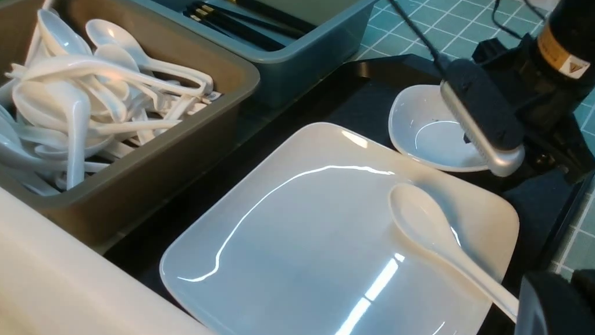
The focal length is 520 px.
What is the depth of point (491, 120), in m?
0.36
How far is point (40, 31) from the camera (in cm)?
50.6
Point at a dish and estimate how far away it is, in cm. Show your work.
Location: (307, 282)
Edges: (210, 208), (479, 326)
Size in pixels = sqrt((479 - 210)^2 + (326 - 208)^2) = 294 px
Real size ≈ 24.0 cm
Distance = focal length * real size / size in pixels = 520 * 24.0 / 294 = 42.4 cm
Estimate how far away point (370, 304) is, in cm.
40.8
